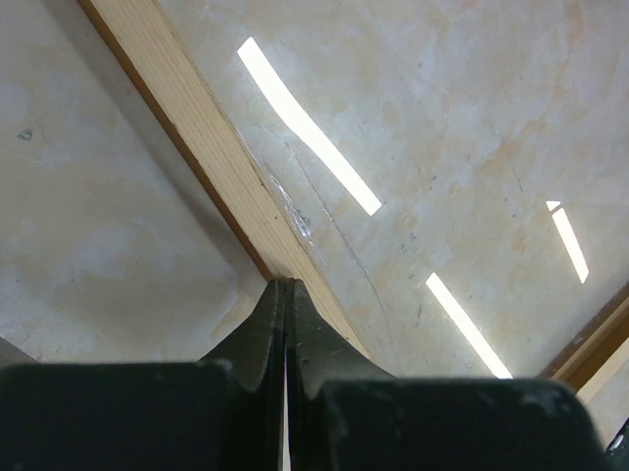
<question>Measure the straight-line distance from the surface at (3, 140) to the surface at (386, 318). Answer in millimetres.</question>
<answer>164 mm</answer>
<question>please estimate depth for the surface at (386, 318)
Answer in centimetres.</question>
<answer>20 cm</answer>
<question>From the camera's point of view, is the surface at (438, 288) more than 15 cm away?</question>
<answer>yes</answer>
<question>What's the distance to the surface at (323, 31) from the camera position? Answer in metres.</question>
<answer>0.16 m</answer>
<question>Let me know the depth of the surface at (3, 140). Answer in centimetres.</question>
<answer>12 cm</answer>
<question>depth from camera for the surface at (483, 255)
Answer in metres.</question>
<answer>0.22 m</answer>
